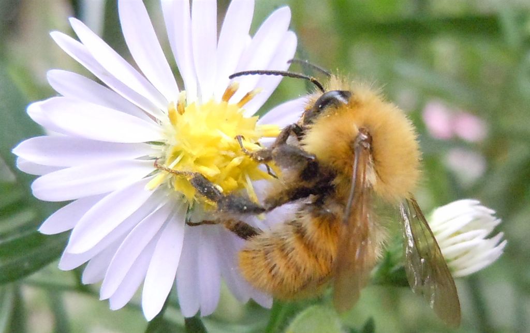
By my estimate, the bumblebee is 58 mm from the camera.
The range from the camera to point (407, 161) is 58 mm.
Point (189, 36) is at a depth of 62 mm.
Relative to the camera, point (84, 121) sits at a depth of 55 mm.
Point (182, 56) sits 63 mm from the camera.
